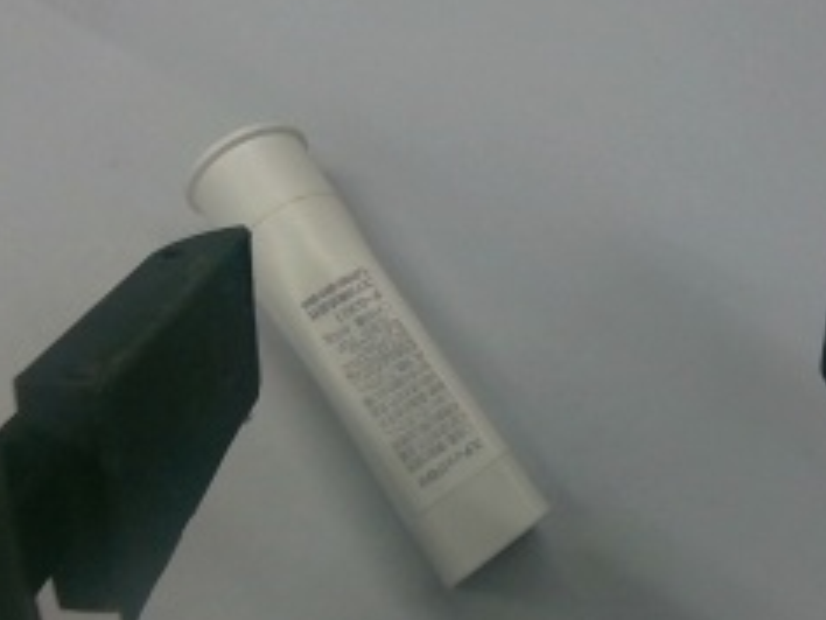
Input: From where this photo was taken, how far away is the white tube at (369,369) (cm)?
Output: About 12.7 cm from the camera.
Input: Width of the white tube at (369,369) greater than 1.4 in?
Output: no
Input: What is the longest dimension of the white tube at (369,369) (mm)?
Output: Roughly 88 mm at its longest.
